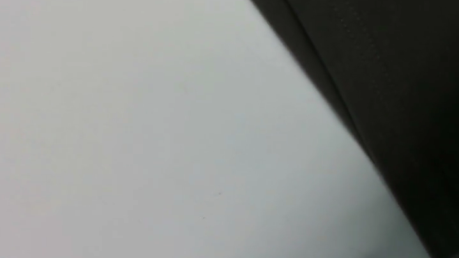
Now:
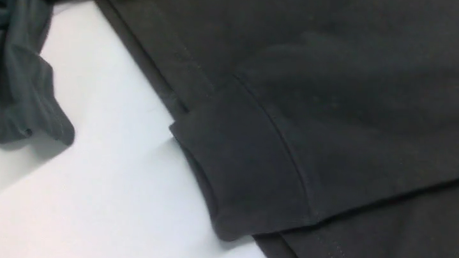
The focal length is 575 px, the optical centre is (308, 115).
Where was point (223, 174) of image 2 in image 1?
out of view
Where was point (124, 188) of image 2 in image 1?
out of view
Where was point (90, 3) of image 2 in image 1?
out of view
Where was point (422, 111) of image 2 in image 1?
out of view
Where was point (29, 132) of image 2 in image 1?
out of view
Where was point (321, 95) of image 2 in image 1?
out of view
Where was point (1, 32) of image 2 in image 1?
out of view
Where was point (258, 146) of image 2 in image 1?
out of view
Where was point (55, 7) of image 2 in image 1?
out of view
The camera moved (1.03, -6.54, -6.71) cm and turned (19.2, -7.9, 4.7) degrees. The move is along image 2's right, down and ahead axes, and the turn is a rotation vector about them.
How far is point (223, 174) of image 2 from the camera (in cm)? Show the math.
Same point in image 1: out of view, so can't triangulate
Depth by eye ≈ 33.6 cm
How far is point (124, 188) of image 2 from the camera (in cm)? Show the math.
Same point in image 1: out of view, so can't triangulate
Depth by eye ≈ 33.9 cm
